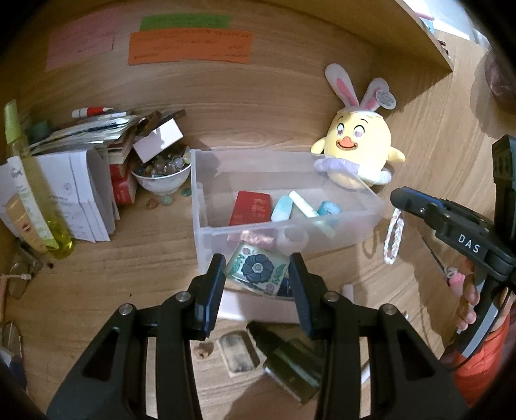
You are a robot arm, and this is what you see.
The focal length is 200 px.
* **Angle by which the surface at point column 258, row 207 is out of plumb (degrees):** 85
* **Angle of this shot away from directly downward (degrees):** 50
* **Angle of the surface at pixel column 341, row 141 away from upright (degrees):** 17
